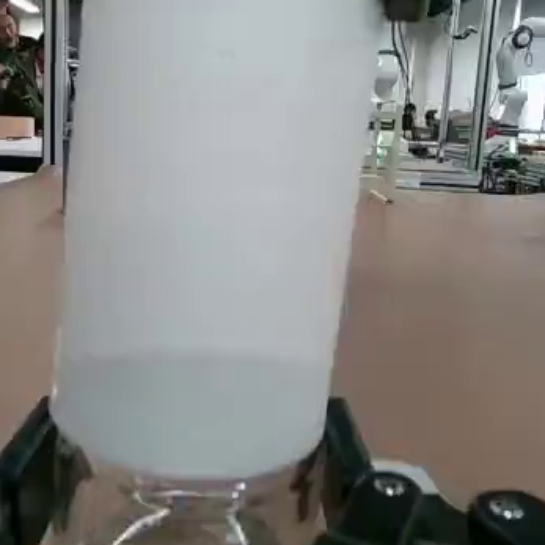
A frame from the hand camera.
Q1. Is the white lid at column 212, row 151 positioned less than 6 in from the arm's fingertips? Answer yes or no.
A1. yes

